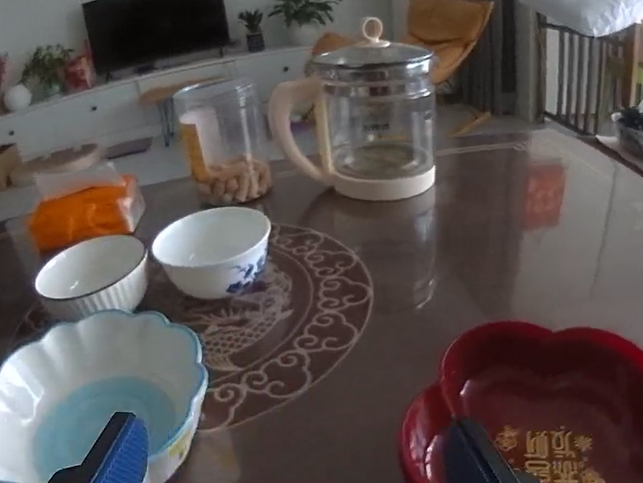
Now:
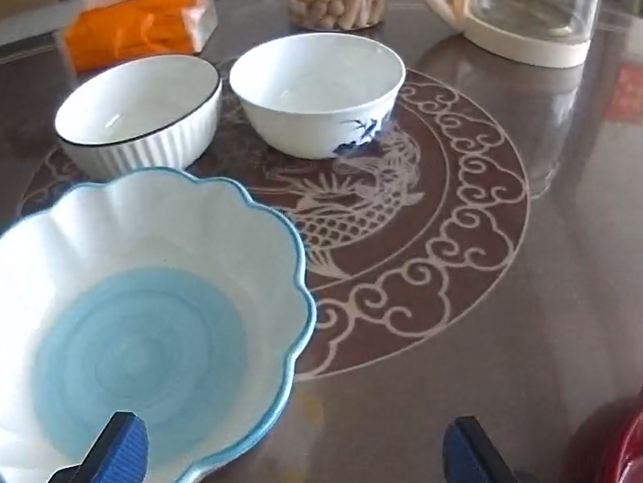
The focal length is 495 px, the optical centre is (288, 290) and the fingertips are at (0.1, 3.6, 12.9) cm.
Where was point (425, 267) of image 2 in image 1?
[293, 355]
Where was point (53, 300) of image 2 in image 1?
[44, 401]
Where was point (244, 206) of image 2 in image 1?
[165, 327]
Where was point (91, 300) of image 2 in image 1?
[70, 401]
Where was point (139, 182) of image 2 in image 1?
[97, 320]
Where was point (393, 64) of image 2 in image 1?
[262, 222]
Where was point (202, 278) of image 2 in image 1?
[143, 378]
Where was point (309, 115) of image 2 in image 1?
[206, 266]
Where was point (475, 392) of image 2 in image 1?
[330, 422]
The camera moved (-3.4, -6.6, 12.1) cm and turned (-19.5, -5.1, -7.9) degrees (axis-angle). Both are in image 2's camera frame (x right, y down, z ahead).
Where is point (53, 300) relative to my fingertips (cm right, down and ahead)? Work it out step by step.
Same point in image 1: (44, 401)
Lens distortion: too large to triangulate
Depth by eye ≈ 25.0 cm
Right of the camera ≈ -13.0 cm
Down from the camera ≈ 0.5 cm
From the fingertips = (right, down, depth) − fingertips = (-13.0, 0.5, 25.0) − (0.1, 3.6, 12.9) = (-13.1, -3.1, 12.1) cm
Would the fingertips close on that exact spot? no
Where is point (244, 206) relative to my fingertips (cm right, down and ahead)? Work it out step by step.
Same point in image 1: (165, 327)
Lens distortion: small
With the camera's turn undone = (165, 327) rotated by (19.5, 5.1, 7.9) degrees = (215, 142)
Disparity in y = 142 − 206 = -64 px
Pixels from centre = 142 − 290 = -148 px
Depth = (focal length × move down − pixels from centre × move ahead) ÷ disparity = (495 × (-6.6) − (-148) × 12.1) ÷ (-64) = (-3267 − (-1790.8)) ÷ (-64) = -1476.2 ÷ (-64) = 23.1 cm
Right of the camera = (x − centre x) × depth ÷ focal length = (244 − 288) × 23.1 ÷ 495 = -2.1 cm
Down from the camera = (y − centre y) × depth ÷ focal length = (206 − 290) × 23.1 ÷ 495 = -3.9 cm
From the fingertips = (right, down, depth) − fingertips = (-2.1, -3.9, 23.1) − (0.1, 3.6, 12.9) = (-2.2, -7.5, 10.2) cm
Would the fingertips close on that exact spot? no
